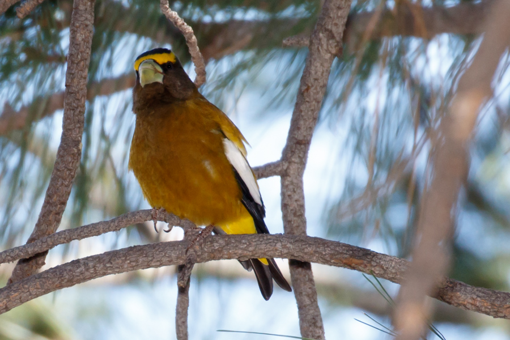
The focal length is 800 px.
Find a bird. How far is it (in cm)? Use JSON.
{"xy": [195, 158], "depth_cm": 47.3}
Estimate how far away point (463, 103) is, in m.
0.237
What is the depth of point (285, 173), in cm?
45.8
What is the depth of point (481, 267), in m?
0.599
